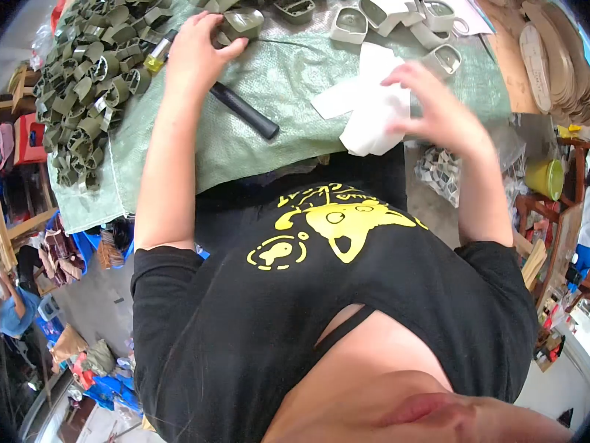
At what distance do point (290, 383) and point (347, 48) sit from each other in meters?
0.42

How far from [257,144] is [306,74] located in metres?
0.13

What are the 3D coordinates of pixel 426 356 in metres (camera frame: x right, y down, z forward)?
(0.103, 0.106, 0.133)

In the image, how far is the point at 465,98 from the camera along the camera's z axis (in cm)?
28.7

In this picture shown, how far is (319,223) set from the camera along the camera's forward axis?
25.6 centimetres

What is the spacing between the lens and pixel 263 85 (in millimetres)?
296

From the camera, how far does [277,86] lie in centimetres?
29.8

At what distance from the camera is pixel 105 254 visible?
3.351ft

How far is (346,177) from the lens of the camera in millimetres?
535

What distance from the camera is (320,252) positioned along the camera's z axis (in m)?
0.23

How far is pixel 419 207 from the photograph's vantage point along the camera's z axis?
1.17 m

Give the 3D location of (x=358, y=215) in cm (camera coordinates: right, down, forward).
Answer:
(7.2, -0.6, 25.1)

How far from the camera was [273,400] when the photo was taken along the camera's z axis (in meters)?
0.14

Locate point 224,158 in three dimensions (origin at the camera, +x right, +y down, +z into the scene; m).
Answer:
(-0.110, -0.098, 0.334)
